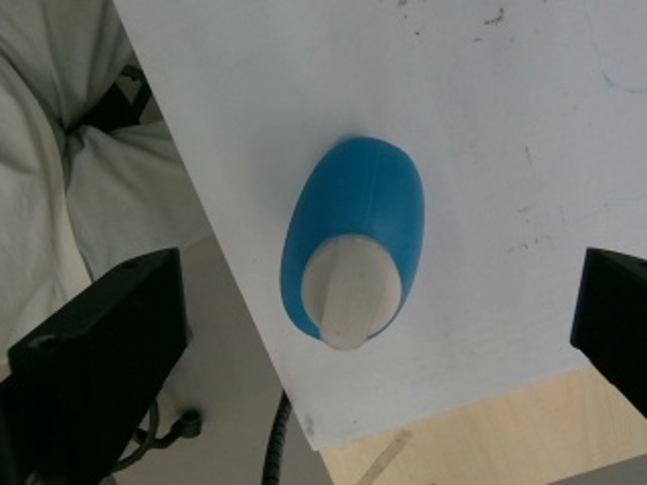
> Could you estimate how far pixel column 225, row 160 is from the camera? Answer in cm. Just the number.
32.3
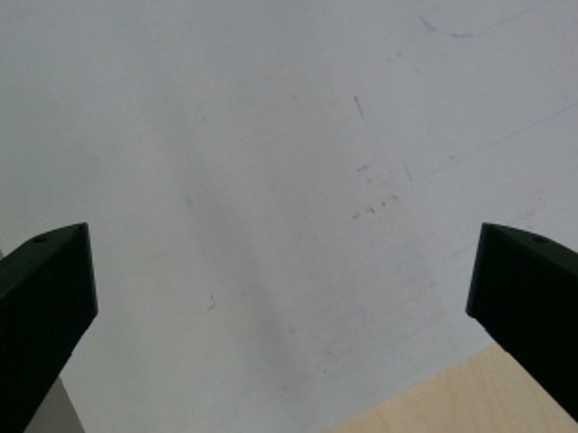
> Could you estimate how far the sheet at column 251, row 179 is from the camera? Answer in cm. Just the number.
25.4
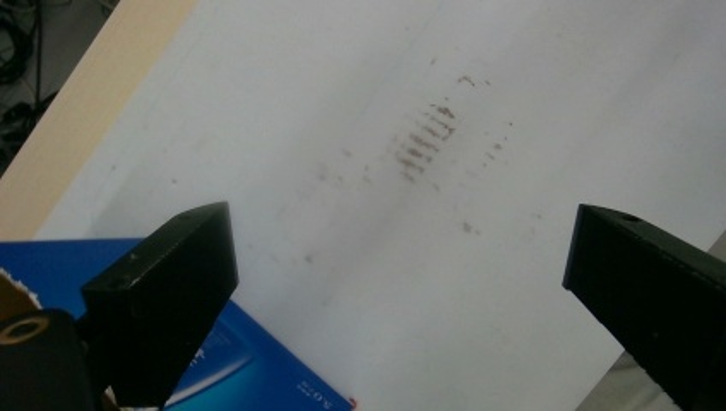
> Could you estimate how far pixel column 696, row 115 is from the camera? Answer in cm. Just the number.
30.1
